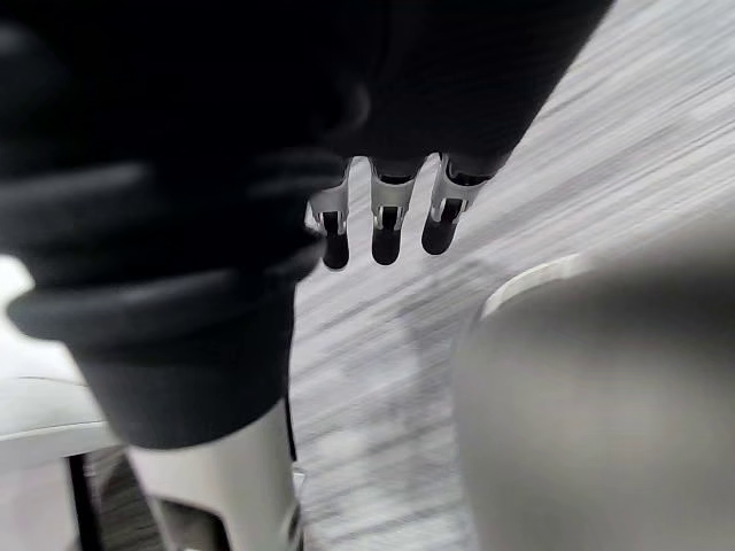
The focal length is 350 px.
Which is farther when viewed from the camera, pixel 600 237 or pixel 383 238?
pixel 600 237

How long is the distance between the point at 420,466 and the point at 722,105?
2.208ft

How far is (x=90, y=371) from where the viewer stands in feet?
0.163

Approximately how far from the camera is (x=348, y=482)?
0.622 m

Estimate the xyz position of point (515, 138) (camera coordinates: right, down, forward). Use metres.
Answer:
(0.037, -0.036, 0.080)

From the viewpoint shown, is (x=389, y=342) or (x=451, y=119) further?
(x=389, y=342)

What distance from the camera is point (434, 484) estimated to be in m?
0.555

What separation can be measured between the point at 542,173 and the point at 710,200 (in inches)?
8.14

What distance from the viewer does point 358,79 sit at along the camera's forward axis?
55 millimetres

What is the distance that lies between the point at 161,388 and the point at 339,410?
0.629m

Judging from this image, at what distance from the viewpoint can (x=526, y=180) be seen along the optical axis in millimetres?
543

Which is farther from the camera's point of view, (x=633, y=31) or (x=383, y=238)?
(x=633, y=31)

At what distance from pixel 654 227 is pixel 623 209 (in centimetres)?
4.5

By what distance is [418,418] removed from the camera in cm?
57.8

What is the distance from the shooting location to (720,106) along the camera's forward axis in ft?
1.459

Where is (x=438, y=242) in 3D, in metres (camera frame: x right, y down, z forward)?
(0.048, -0.028, 0.201)

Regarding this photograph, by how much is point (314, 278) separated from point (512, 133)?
0.636 meters

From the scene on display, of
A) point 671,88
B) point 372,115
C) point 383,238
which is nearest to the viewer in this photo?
point 372,115

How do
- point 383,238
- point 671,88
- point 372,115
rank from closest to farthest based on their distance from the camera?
point 372,115, point 383,238, point 671,88

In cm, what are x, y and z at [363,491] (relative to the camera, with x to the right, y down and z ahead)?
(1.2, 35.2, 60.7)

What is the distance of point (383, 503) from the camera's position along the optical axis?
590mm

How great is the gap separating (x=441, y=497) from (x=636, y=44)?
748 millimetres

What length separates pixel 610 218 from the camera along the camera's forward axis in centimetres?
48.9
